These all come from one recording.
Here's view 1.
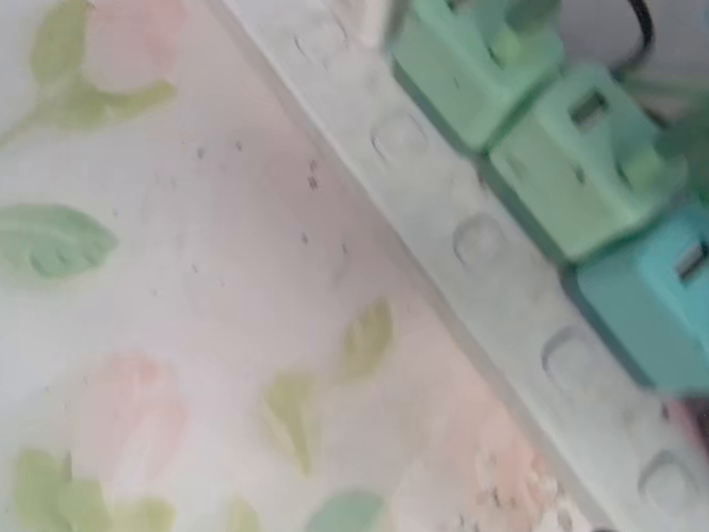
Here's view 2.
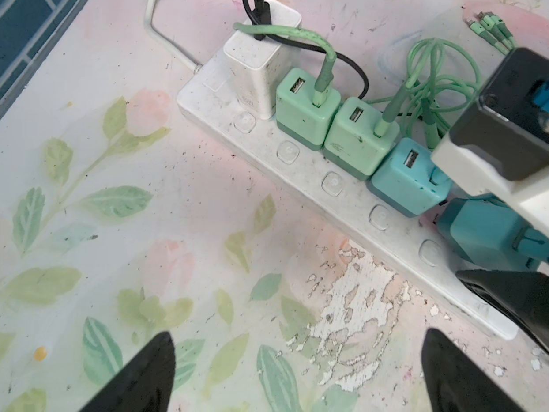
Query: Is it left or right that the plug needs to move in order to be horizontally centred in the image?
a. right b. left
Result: b
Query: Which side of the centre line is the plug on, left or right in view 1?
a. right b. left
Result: a
